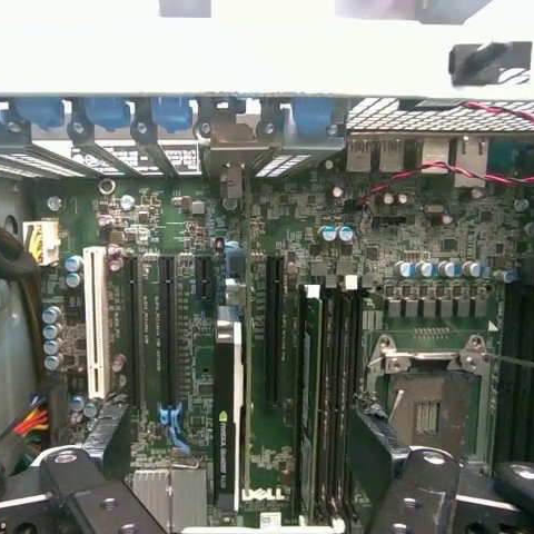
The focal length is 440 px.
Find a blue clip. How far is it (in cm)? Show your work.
Pixel: (102, 114)
Edge pixels: (87, 114), (129, 114)
Size in pixels = 129 - 87 = 42 px
Physical size ≈ 1.2 cm
Distance from the camera = focal length * physical size / size in pixels = 440 * 1.2 / 42 = 12.6 cm
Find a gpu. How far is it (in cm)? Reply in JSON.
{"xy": [228, 406], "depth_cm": 19.1}
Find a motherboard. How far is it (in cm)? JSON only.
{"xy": [308, 239], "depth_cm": 25.4}
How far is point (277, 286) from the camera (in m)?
0.247
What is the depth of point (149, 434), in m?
0.265
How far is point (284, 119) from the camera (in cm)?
14.1
